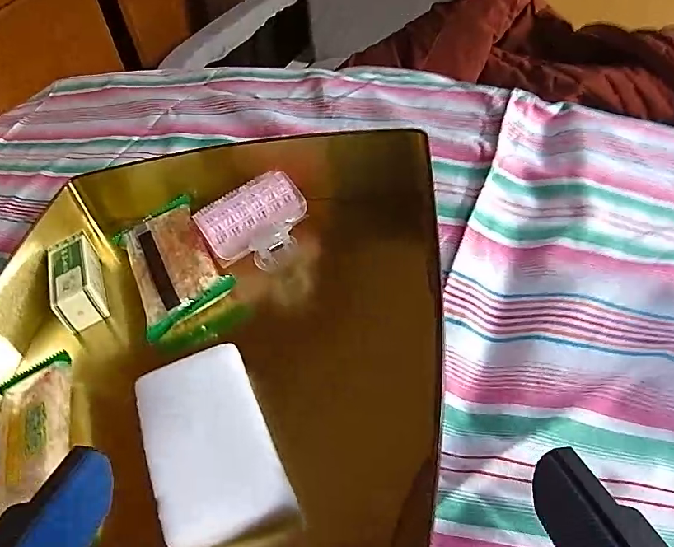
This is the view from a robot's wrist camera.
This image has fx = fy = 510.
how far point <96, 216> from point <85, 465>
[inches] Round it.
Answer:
13 inches
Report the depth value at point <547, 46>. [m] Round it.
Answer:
0.51 metres
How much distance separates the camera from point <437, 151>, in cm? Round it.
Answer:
37 centimetres
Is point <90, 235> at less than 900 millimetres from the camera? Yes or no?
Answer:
yes
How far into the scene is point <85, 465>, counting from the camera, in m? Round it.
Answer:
0.09 metres
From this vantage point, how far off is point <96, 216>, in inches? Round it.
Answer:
15 inches
